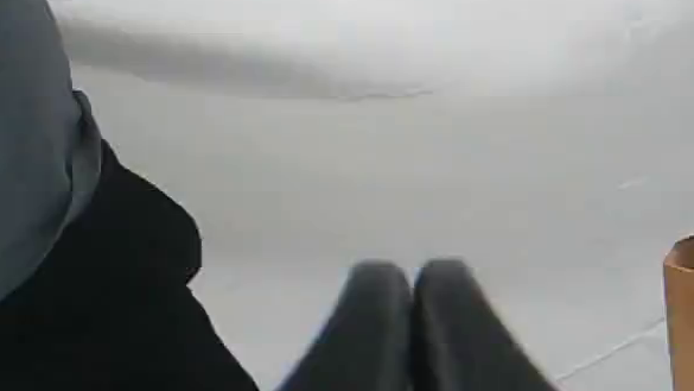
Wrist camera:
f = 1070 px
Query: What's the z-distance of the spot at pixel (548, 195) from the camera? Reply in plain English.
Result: The spot at pixel (548, 195) sits 114.1 centimetres from the camera.
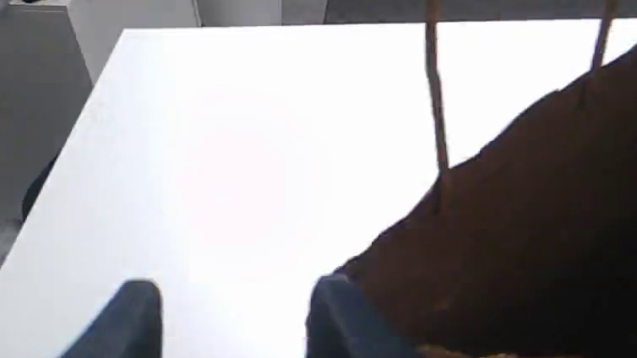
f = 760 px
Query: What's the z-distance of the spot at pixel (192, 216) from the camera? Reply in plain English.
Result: The spot at pixel (192, 216) sits 59.6 centimetres from the camera.
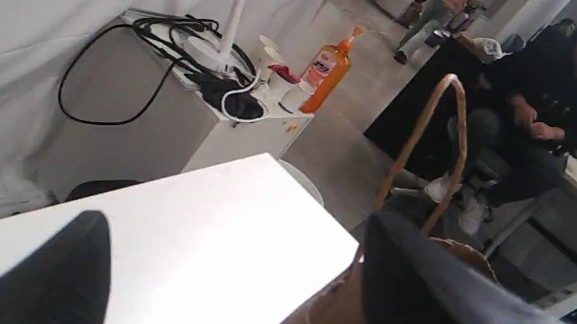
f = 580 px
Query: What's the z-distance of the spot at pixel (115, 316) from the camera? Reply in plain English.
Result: The spot at pixel (115, 316) sits 50.8 centimetres from the camera.
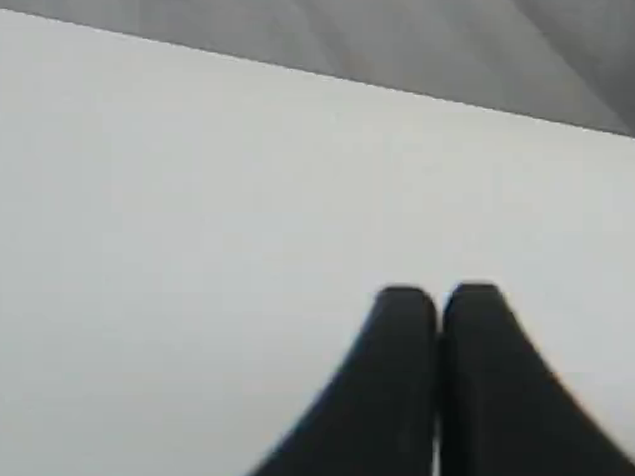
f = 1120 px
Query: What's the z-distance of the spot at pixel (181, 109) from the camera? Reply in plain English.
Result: The spot at pixel (181, 109) sits 67.4 centimetres from the camera.
